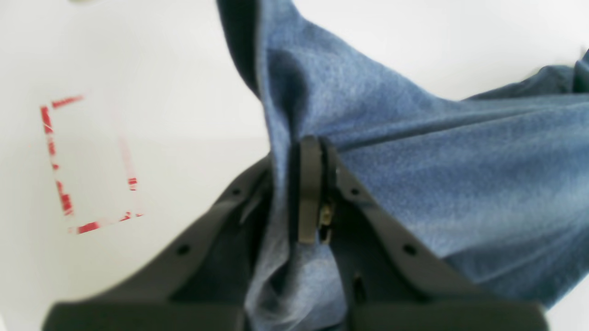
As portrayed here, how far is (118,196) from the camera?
27.8cm

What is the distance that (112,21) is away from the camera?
301mm

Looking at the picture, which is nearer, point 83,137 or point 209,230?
point 209,230

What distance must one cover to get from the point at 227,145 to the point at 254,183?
0.675ft

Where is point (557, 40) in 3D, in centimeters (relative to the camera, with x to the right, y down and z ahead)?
(30.4, -15.1, 28.7)

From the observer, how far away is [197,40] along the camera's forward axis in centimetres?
29.9

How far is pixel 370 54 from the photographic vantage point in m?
0.291

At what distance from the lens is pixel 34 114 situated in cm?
28.8

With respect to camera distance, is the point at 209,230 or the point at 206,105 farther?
the point at 206,105

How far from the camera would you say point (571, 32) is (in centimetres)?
28.8

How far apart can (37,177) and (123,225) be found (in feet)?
0.384

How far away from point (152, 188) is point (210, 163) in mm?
70

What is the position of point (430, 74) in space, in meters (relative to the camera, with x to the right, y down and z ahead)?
(0.150, -0.108, 0.287)

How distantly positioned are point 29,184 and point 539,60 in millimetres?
604

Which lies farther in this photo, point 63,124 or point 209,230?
point 63,124

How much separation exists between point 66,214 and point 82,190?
0.032m

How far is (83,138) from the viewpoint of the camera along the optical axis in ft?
0.937

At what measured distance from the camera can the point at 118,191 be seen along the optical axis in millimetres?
279

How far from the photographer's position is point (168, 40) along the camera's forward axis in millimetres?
299

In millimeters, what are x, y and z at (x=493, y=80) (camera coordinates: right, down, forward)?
(223, -101, 284)

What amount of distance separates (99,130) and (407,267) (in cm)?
35.1
